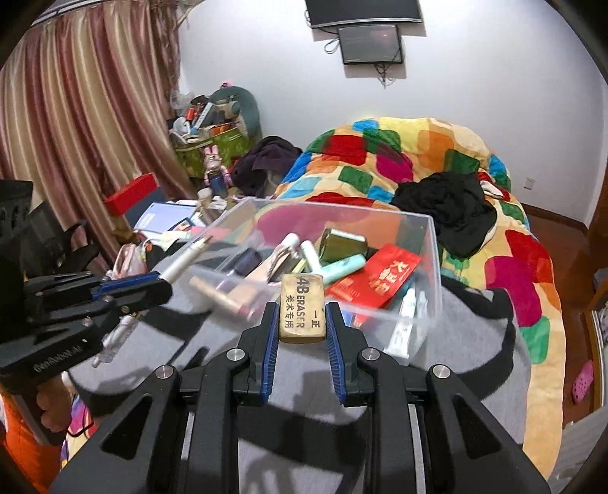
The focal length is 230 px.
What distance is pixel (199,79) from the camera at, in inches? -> roughly 61.4 inches
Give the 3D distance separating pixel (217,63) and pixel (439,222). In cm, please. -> roughly 206.3 centimeters
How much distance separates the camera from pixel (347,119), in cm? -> roughly 145.8 centimeters
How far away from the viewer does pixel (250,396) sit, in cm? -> roughly 6.5 centimeters
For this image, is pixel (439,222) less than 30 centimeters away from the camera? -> no
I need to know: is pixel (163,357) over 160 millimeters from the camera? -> yes
